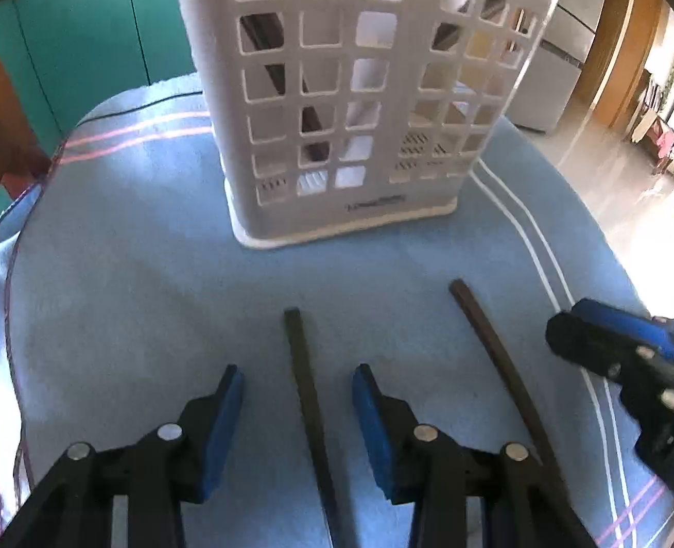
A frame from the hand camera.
Query: Report the depth difference of the point at (151, 50) with respect to the point at (134, 278). Report lengths in centimetres.
Result: 58.7 centimetres
Query: Distance from camera to the point at (543, 365): does it exceed 20 centimetres? (Y/N)
Result: N
Query: Check if the point at (506, 381) is closer to camera than the point at (300, 68). (Y/N)
Result: N
